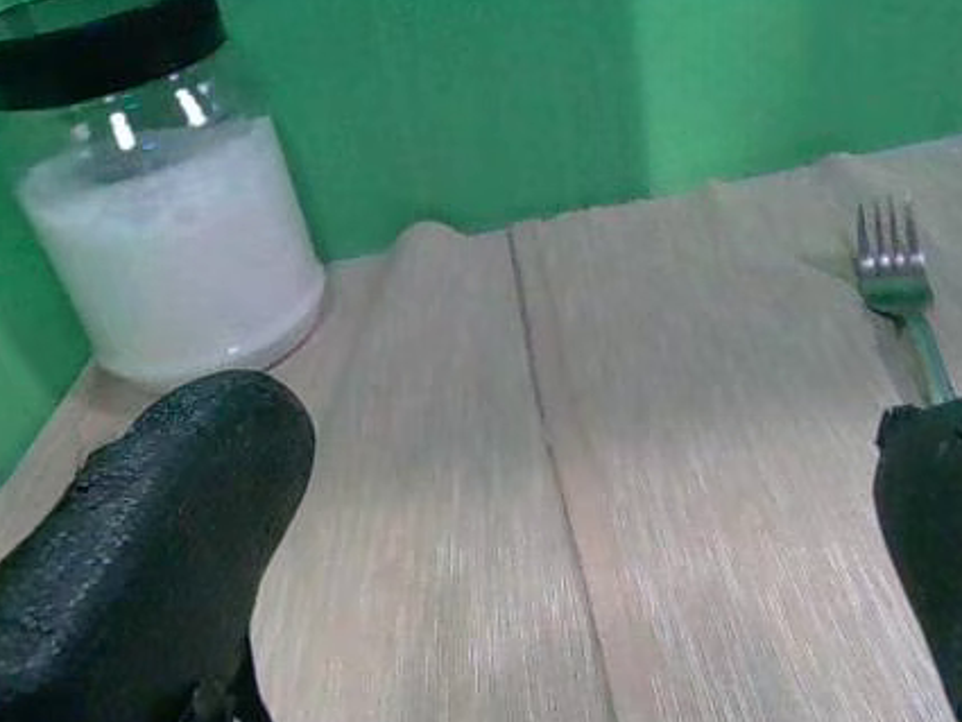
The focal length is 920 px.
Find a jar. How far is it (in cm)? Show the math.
Pixel: (150, 177)
Endpoints: (32, 227), (277, 133)
Span in the image = √((277 - 32)² + (227 - 133)²) = 262 px
Actual span ≈ 10.8 cm
Depth = focal length × actual span / span in the image = 920 × 10.8 / 262 = 37.9 cm
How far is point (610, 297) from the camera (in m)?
0.413
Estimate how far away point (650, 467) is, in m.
0.319
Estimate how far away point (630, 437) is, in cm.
33.3
